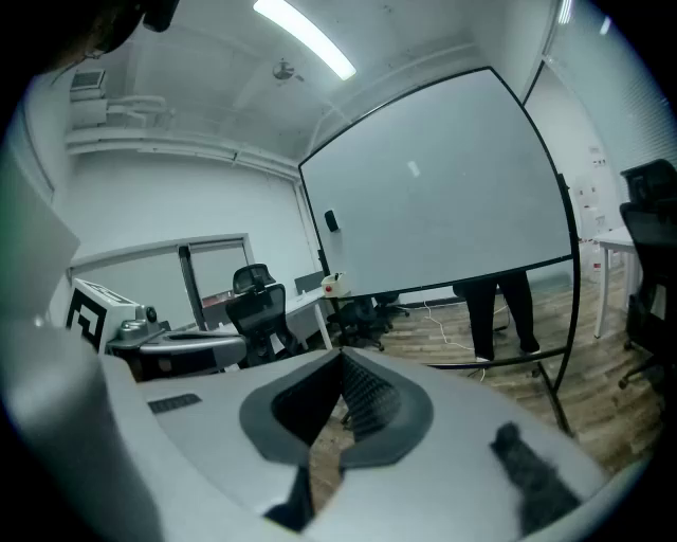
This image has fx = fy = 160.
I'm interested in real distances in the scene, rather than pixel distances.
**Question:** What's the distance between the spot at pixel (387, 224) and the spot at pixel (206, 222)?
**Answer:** around 2051 millimeters

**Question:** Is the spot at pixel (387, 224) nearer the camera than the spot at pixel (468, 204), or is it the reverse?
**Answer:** the spot at pixel (468, 204)

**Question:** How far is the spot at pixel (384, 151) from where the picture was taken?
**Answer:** around 621 millimeters

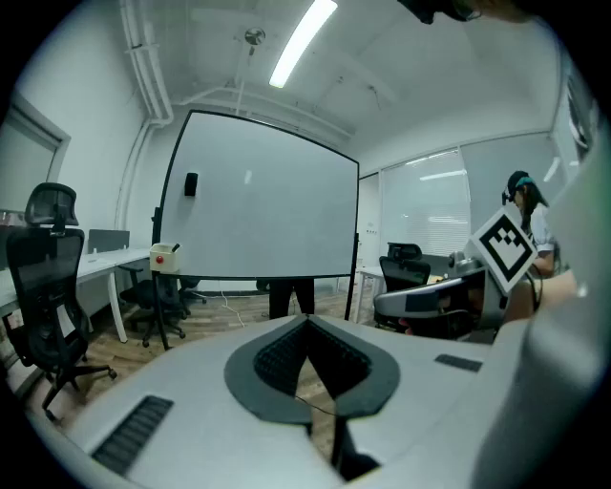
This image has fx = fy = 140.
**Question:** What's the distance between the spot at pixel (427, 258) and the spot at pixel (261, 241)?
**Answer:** around 1656 millimeters

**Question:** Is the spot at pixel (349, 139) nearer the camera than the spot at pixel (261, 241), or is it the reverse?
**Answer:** the spot at pixel (261, 241)

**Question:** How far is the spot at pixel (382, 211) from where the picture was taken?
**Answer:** around 2240 millimeters

